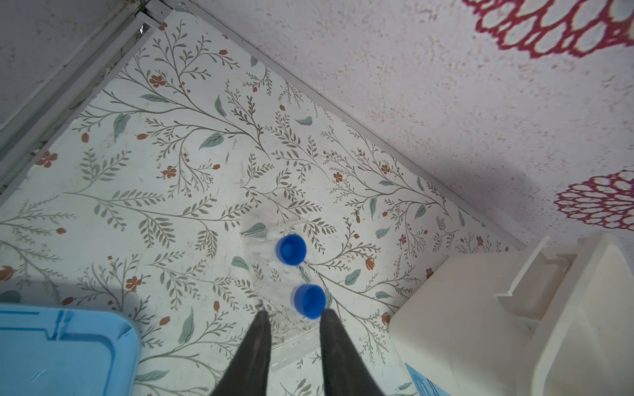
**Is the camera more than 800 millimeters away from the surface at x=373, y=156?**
No.

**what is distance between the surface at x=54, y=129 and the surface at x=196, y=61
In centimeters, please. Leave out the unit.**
17.0

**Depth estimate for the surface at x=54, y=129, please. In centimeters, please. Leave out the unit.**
23.7

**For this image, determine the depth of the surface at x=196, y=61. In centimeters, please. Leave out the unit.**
29.0

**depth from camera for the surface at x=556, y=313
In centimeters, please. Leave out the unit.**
17.8

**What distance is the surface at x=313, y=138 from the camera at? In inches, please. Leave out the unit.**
13.0

